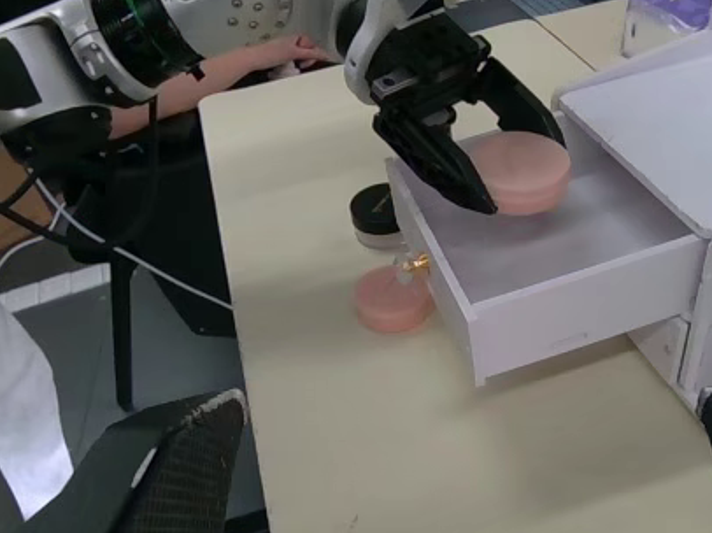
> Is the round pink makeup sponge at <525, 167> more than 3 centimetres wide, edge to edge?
Yep
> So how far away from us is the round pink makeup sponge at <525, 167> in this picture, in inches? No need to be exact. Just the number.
14
